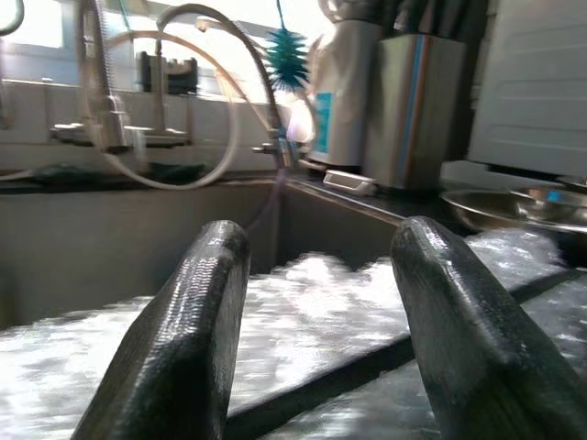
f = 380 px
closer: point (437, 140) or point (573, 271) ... point (573, 271)
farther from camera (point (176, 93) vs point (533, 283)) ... point (176, 93)
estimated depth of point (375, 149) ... 22.4 in
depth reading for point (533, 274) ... 8.7 in
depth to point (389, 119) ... 21.2 in
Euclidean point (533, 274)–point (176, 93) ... 20.8 in
